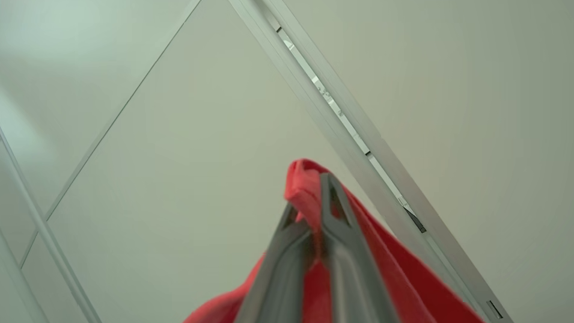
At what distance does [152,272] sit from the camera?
76.3 centimetres

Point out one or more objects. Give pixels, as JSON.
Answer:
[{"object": "garment", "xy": [404, 306]}]

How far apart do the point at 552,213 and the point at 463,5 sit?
0.327 meters

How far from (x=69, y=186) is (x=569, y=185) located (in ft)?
3.686

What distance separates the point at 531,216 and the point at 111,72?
88.1 cm

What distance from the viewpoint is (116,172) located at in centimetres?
78.2

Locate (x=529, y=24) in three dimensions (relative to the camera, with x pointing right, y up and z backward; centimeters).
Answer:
(33.4, 18.9, -37.8)

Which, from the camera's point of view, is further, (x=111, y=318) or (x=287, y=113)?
(x=111, y=318)

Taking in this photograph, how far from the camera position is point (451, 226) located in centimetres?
46.1

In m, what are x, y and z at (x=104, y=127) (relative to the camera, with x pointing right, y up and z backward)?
(-0.452, 0.085, -0.762)

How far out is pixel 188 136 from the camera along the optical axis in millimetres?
660

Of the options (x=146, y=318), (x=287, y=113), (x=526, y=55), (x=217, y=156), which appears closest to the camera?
(x=526, y=55)

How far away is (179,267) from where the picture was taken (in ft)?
2.348

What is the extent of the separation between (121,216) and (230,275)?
35.6 cm

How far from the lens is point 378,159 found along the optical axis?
0.489m

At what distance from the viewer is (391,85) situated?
0.475 meters

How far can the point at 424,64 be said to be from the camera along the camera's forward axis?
448 mm

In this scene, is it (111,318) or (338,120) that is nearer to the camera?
(338,120)
